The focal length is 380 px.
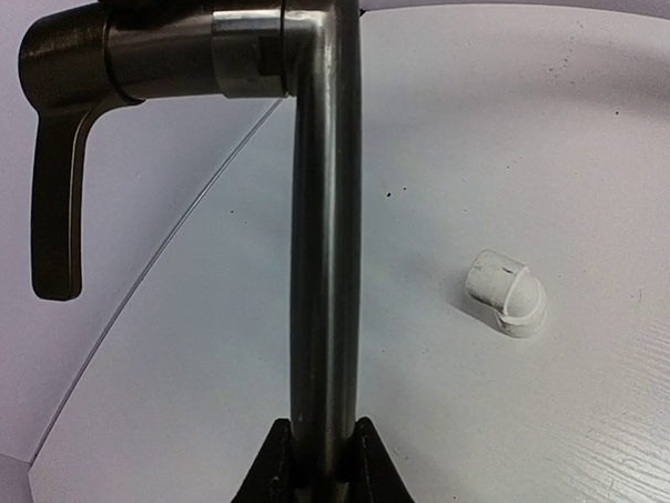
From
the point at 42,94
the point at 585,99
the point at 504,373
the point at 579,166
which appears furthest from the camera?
the point at 585,99

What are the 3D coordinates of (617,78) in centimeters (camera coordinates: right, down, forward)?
(29.6, -17.6, 28.9)

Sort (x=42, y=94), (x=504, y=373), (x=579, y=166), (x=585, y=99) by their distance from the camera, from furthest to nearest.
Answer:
(x=585, y=99) > (x=579, y=166) > (x=504, y=373) > (x=42, y=94)

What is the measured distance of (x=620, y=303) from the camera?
209mm

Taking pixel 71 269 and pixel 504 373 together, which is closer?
pixel 71 269

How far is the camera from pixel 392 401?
0.262 meters

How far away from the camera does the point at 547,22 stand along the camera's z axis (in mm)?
379

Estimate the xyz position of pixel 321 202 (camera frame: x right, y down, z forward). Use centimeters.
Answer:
(-0.3, -0.9, 6.8)

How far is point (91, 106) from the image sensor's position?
0.073m

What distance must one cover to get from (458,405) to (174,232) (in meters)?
0.486

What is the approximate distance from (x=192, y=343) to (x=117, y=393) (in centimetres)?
16.2

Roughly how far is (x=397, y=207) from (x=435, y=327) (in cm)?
12.7

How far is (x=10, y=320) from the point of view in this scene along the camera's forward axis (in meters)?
0.444

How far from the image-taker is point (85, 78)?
2.62 inches

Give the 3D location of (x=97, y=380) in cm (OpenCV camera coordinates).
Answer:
(-35.8, 19.8, 47.3)

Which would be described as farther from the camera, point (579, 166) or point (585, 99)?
point (585, 99)

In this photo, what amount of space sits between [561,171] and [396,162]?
169 millimetres

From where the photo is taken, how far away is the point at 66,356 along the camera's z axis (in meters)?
0.527

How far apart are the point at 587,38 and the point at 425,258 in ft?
1.130

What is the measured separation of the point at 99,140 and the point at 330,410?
0.559 m

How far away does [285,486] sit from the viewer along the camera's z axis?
0.066 m

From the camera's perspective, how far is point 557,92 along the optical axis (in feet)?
1.056

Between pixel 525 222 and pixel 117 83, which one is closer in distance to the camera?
pixel 117 83
